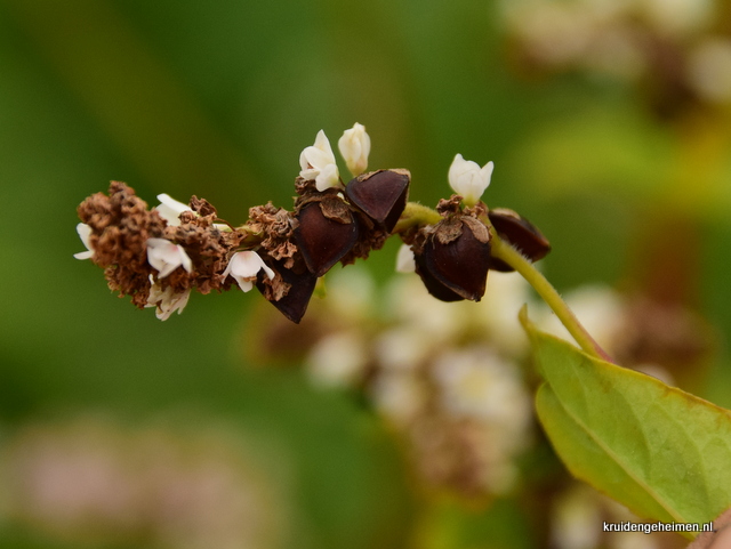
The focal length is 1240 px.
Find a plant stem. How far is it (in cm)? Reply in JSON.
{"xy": [521, 266], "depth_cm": 9.6}
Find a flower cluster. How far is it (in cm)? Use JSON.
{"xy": [302, 233], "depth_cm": 9.4}
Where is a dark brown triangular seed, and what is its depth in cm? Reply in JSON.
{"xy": [459, 264], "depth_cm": 9.3}
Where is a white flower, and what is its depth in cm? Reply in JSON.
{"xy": [320, 163], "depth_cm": 9.7}
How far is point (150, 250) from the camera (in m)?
0.090
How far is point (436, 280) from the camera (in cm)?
9.6
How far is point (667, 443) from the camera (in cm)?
9.6
